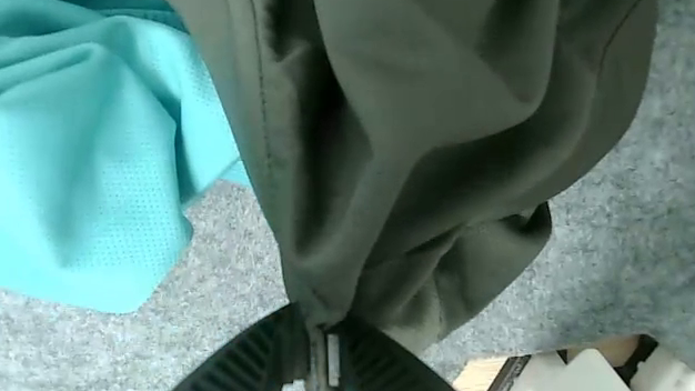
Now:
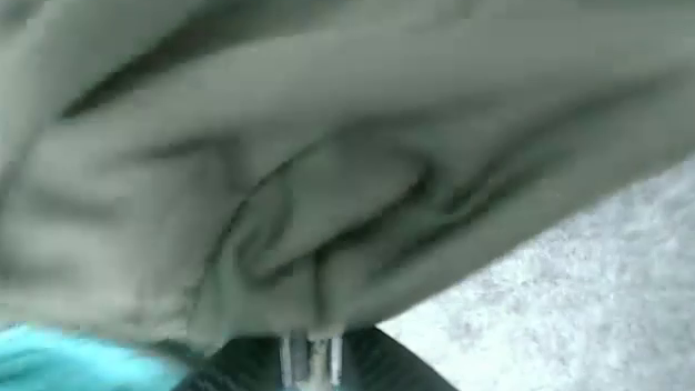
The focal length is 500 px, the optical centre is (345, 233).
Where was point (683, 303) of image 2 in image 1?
out of view
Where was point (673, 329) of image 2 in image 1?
out of view
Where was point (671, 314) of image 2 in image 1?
out of view
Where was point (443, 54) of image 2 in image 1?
out of view
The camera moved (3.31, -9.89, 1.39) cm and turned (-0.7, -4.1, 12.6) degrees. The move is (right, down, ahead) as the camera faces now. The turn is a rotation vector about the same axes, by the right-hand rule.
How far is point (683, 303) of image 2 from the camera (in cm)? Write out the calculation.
Same point in image 1: out of view, so can't triangulate
Depth ≈ 16.0 cm
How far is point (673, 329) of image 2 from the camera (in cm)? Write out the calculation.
Same point in image 1: out of view, so can't triangulate
Depth ≈ 16.3 cm
